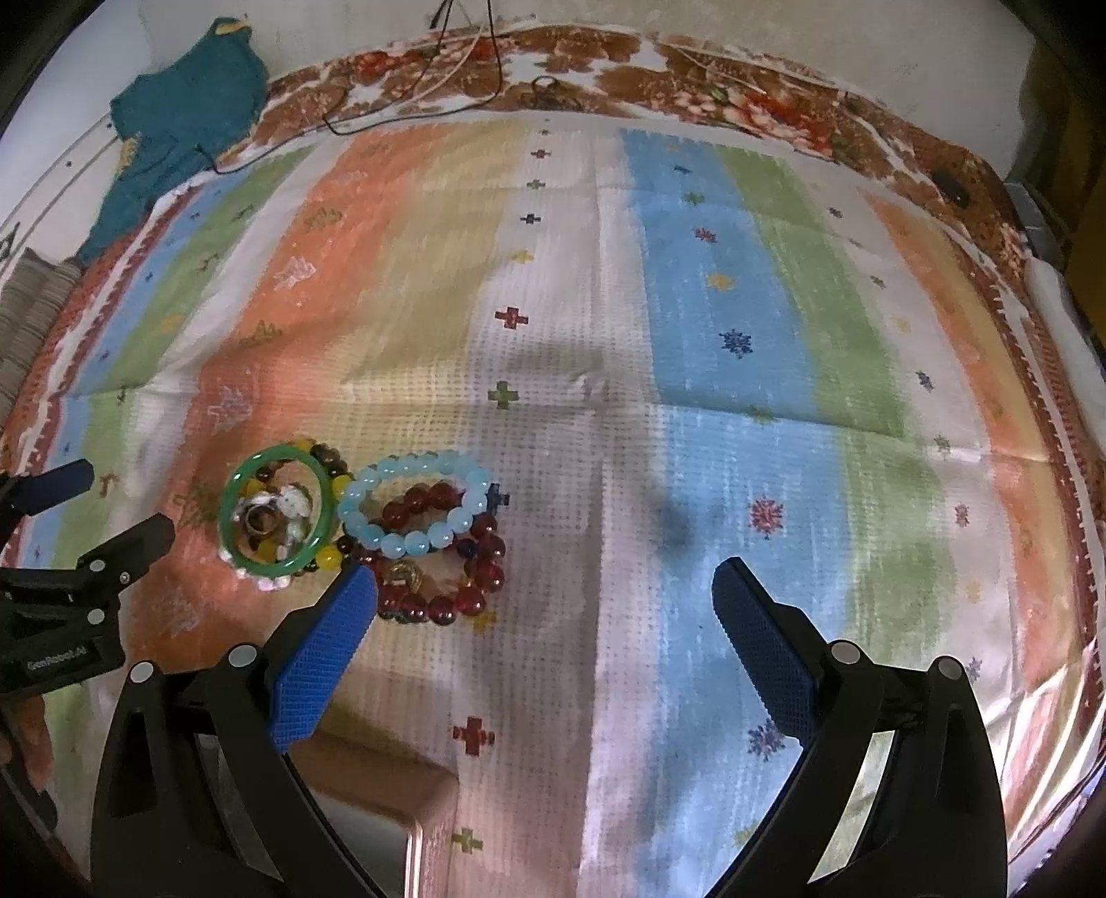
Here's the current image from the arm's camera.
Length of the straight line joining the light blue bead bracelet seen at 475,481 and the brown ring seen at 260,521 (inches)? 5 in
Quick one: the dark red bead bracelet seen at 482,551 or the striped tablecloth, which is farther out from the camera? the striped tablecloth
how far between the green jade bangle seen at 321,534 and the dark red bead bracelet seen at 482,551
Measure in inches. 3 in
